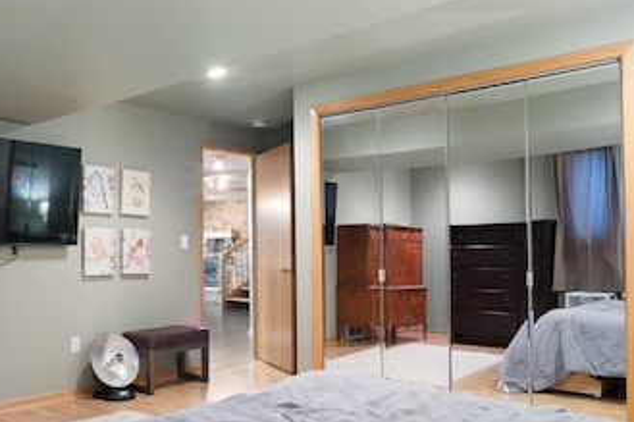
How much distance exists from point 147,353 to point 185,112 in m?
2.29

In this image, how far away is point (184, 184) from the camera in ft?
17.7

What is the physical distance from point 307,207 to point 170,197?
1512mm

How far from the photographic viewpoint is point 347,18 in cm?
254

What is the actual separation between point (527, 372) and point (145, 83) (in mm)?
2988

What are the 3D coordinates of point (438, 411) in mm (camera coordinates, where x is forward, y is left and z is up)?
(2011, -397, -684)

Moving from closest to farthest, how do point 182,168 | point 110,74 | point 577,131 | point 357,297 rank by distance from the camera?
1. point 110,74
2. point 577,131
3. point 357,297
4. point 182,168

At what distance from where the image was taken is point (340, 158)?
14.9 feet

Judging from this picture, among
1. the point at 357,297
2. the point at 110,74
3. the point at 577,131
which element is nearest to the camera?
the point at 110,74

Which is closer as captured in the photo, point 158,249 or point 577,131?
point 577,131

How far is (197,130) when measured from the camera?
5619 mm

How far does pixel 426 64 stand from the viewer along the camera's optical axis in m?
4.16

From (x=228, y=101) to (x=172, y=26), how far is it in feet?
8.52

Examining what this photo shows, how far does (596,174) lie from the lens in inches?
146

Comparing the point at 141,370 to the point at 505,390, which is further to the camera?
the point at 141,370

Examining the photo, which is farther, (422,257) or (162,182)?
(162,182)

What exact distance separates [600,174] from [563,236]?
0.41m

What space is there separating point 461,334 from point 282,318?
78.7 inches

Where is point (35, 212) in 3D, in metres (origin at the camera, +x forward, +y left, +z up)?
(4.04, 2.11, -0.01)

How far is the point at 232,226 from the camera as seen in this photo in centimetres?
1399

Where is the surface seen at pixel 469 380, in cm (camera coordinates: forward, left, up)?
(407, -100, -116)

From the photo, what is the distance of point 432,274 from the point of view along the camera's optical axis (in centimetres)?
430

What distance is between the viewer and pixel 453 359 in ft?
13.5
